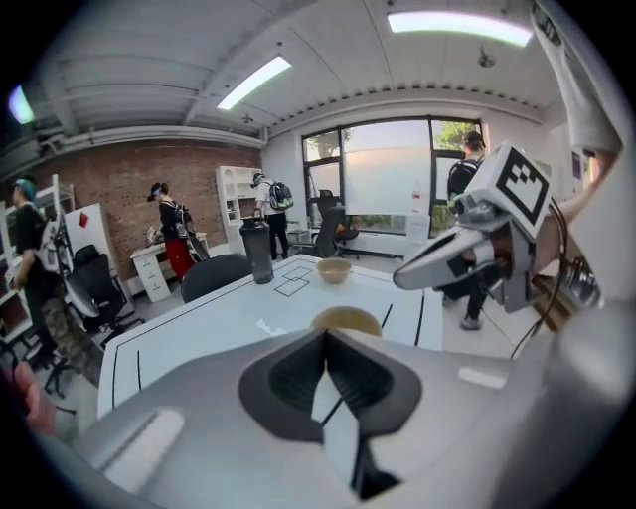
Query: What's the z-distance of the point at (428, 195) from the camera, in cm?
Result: 219.4 cm
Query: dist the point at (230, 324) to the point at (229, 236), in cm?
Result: 318.4 cm
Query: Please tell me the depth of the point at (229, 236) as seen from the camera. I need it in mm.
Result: 2893 mm
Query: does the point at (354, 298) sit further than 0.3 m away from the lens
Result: yes
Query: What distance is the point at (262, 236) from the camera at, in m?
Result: 0.432 m
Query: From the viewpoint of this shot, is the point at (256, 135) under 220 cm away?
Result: no
